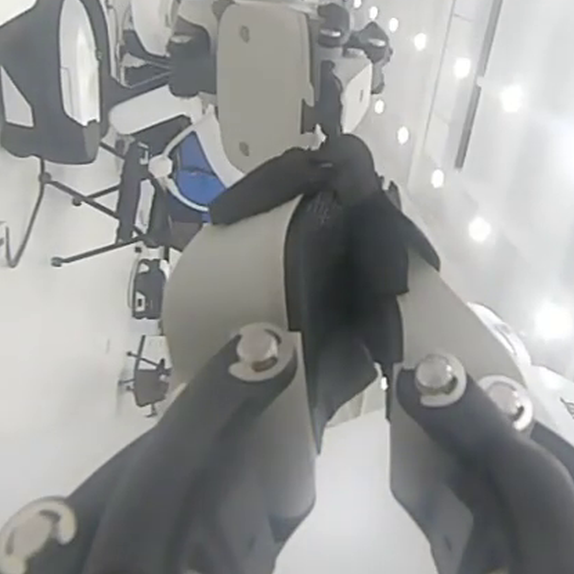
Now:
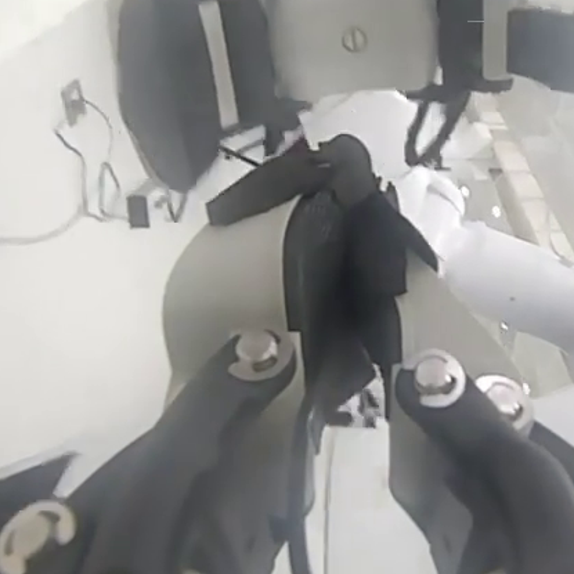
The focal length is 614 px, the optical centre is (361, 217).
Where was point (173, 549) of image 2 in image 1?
on the gripper
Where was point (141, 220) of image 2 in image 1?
out of view
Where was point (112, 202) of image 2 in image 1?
out of view
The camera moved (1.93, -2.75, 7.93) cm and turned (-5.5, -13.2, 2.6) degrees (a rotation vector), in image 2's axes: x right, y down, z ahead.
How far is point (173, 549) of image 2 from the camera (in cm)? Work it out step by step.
In image 1: it moves with the camera, so can't triangulate
Depth ≈ 6.8 cm
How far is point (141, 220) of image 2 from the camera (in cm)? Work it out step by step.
In image 1: out of view, so can't triangulate
Depth ≈ 238.4 cm
